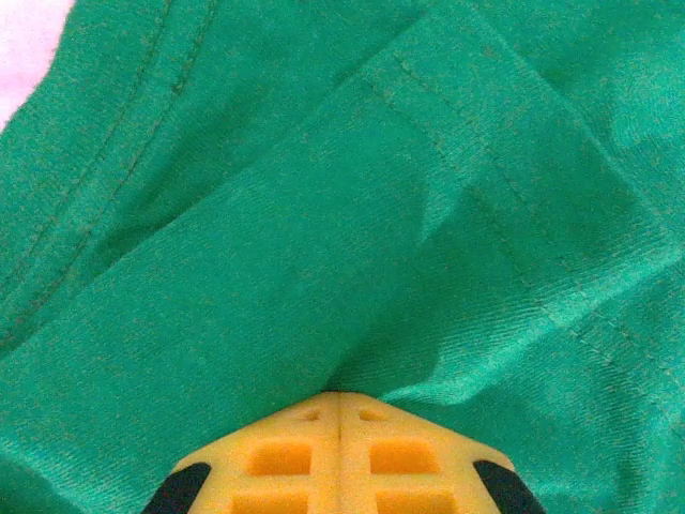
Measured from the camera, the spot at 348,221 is 8.7 cm away.
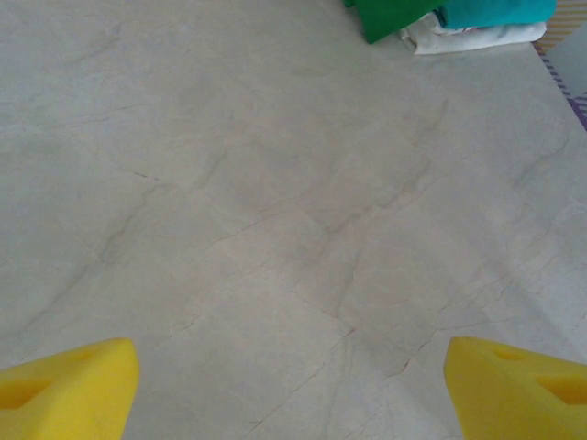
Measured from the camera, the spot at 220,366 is 24.0 cm away.
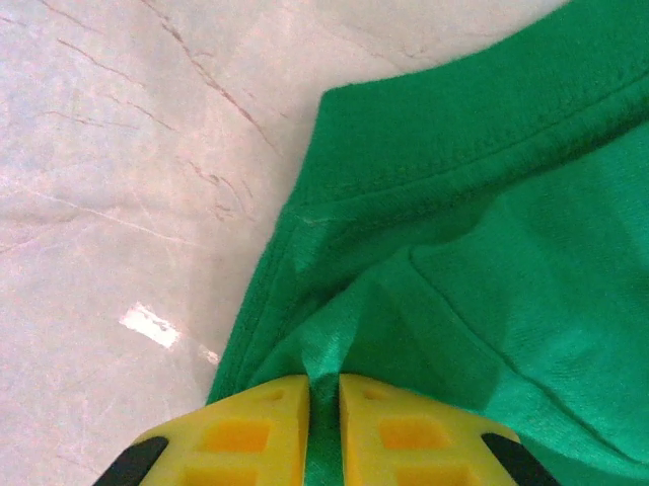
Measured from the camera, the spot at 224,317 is 8.9 cm away.
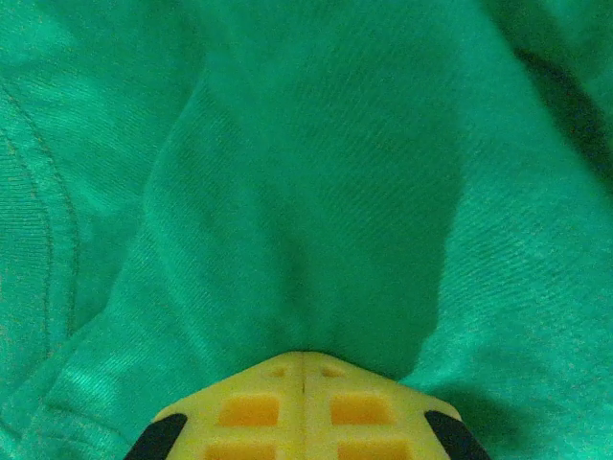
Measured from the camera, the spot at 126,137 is 8.5 cm away.
